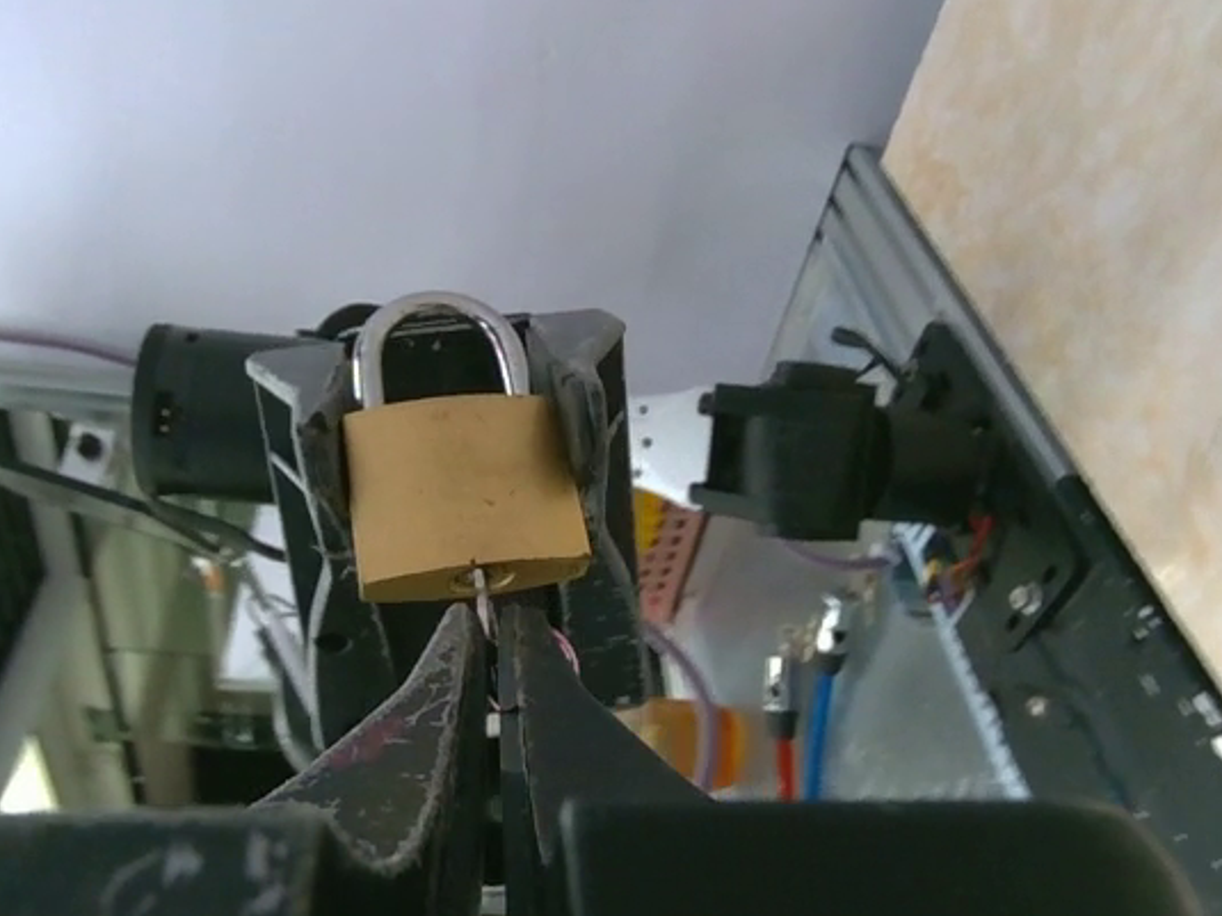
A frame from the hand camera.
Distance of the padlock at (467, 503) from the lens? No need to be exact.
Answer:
Around 15 cm.
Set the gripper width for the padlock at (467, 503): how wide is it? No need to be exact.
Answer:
It measures about 3 cm.
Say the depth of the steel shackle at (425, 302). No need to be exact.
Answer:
It's about 18 cm away.
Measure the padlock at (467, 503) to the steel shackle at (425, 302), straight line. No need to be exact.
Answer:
That's roughly 5 cm.
